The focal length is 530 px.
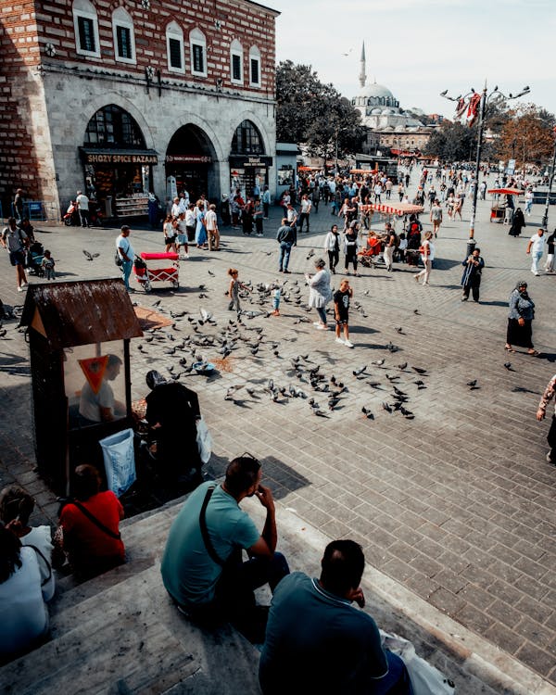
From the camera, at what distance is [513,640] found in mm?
4543

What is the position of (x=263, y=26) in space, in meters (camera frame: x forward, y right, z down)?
(33.59, -0.90, -20.17)

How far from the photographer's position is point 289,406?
8883 millimetres

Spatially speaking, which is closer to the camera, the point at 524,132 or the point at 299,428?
the point at 299,428

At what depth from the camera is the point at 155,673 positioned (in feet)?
10.7

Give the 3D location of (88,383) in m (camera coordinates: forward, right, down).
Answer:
(5.96, -2.11, 0.40)

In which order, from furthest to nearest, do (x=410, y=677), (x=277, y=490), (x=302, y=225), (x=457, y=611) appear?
(x=302, y=225) > (x=277, y=490) > (x=457, y=611) > (x=410, y=677)

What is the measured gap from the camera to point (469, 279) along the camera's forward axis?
15.3 metres

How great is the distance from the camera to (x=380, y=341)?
12117 millimetres

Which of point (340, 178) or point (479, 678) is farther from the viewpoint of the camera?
point (340, 178)

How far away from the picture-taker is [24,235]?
15.0 meters

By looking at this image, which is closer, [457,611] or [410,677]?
[410,677]

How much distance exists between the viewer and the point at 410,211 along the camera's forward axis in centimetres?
2167

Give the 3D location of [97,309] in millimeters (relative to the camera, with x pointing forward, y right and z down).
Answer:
(5812, -1959, -408)

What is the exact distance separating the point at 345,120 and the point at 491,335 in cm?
5490

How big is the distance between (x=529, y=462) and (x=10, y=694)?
660cm

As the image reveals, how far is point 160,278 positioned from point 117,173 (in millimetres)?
15161

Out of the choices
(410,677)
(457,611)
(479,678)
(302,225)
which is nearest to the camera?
(410,677)

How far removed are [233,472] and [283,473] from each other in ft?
11.2

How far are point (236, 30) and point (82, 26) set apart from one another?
11126mm

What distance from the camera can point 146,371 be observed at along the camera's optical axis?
9.95m

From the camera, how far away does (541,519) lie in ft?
20.2

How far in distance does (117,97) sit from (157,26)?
4.73 meters
